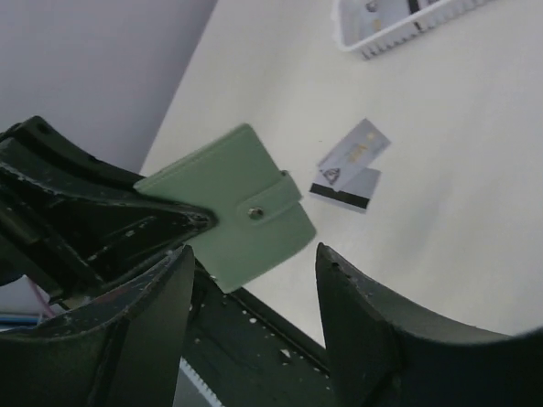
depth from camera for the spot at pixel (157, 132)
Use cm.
83.3 cm
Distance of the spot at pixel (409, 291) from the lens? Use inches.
14.1 in
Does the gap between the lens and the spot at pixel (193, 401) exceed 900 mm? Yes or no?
no
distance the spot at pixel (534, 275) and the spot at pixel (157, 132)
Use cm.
75.5 cm
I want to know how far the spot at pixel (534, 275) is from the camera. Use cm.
30.1 cm
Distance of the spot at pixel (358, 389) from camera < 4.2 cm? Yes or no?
no
